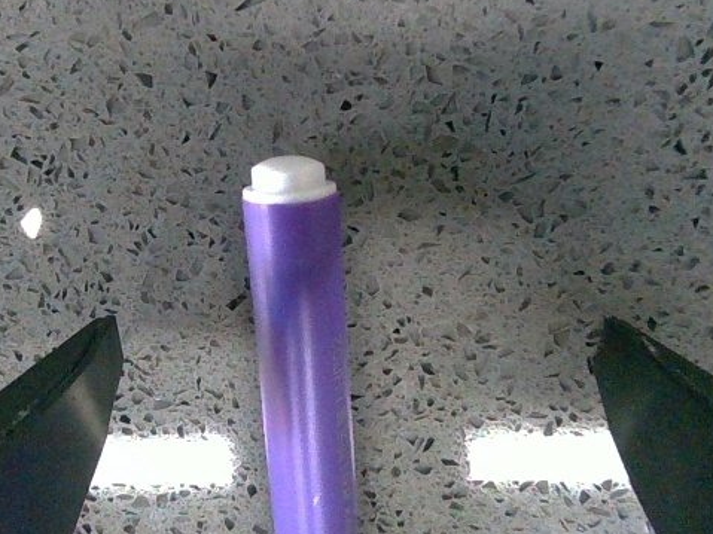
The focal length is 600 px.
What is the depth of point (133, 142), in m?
0.10
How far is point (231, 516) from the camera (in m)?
0.12
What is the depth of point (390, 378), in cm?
10.9
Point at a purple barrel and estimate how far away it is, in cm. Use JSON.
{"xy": [301, 372], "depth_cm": 9.9}
